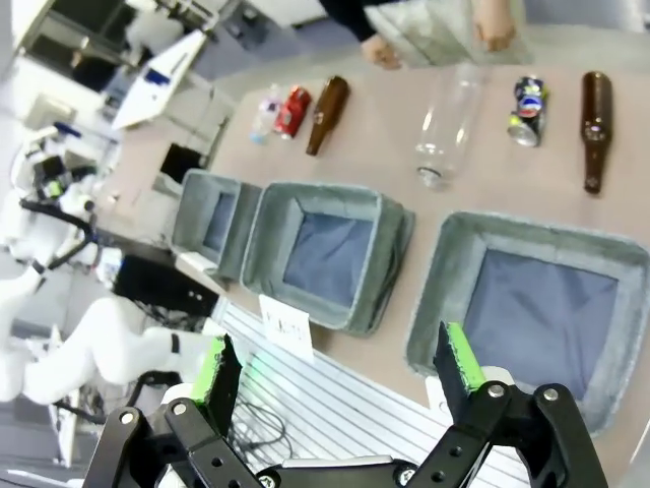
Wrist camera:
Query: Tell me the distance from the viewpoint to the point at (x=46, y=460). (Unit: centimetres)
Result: 246.7 centimetres
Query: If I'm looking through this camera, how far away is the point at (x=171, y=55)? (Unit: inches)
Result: 82.1 inches
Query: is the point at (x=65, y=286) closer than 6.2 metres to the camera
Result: Yes
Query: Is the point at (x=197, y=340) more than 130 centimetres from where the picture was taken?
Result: No
